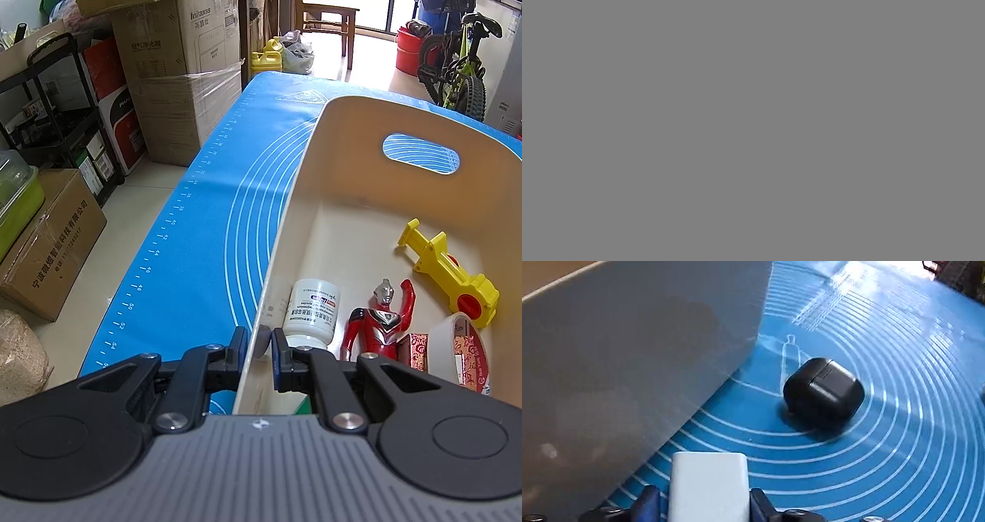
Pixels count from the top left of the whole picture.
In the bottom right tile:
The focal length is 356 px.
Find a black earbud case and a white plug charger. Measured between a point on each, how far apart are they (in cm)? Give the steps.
Black earbud case: at (823, 395), depth ≈ 19.1 cm
White plug charger: at (709, 504), depth ≈ 12.6 cm
Difference in the image plane ≈ 7.8 cm
Depth difference = 19.1 − 12.6 = 6.5 cm
Straight-line distance = √(difference in the image plane² + depth difference²) = √(7.8² + 6.5²) = 10.2 cm
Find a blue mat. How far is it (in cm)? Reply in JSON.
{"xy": [920, 462], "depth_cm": 18.7}
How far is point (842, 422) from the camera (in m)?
0.190
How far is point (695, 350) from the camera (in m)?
0.155
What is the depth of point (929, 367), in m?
0.254
